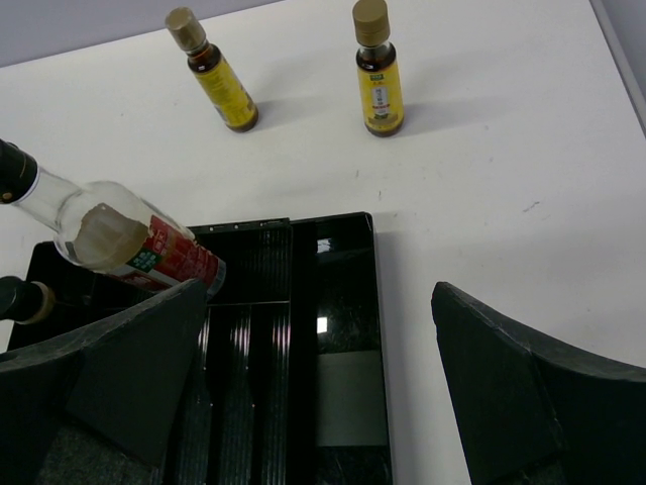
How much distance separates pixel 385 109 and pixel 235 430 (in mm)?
343

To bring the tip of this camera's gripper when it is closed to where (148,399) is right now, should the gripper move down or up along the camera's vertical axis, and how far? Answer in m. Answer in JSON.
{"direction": "down", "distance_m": 0.024}

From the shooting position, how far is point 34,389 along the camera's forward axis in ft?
0.216

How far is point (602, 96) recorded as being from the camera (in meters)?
0.414

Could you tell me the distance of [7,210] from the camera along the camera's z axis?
518 mm

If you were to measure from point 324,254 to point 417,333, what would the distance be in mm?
121

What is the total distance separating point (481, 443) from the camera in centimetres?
9.9

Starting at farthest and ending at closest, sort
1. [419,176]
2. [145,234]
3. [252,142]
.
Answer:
[252,142], [419,176], [145,234]

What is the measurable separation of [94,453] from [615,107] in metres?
0.508

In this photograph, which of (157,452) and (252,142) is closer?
(157,452)

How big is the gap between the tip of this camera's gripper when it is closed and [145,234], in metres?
0.185

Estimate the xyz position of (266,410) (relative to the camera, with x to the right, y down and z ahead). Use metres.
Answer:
(-0.060, 0.159, 0.369)

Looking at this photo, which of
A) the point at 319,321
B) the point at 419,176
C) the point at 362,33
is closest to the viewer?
the point at 362,33

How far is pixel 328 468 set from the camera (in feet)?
1.134

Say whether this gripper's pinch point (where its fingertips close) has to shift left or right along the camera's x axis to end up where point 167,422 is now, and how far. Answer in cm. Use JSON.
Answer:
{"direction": "left", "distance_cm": 4.4}

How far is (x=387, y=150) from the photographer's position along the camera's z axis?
442 mm

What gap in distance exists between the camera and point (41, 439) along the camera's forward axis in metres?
0.068

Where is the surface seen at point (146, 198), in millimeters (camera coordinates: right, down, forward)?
(-225, -51, 482)

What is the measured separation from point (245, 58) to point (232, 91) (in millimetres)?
124

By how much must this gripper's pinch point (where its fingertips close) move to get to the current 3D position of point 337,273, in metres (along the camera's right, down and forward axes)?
(0.012, 0.015, 0.254)

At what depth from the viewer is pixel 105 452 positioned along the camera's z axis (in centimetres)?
8.6

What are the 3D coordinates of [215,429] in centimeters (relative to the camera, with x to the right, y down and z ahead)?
(-10.9, 17.8, 37.1)

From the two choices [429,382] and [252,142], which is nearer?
[429,382]

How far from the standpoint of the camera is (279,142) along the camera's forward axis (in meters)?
0.472

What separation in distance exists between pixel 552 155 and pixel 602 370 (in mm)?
396

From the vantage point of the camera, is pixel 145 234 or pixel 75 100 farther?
pixel 75 100

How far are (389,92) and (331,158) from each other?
0.102 metres
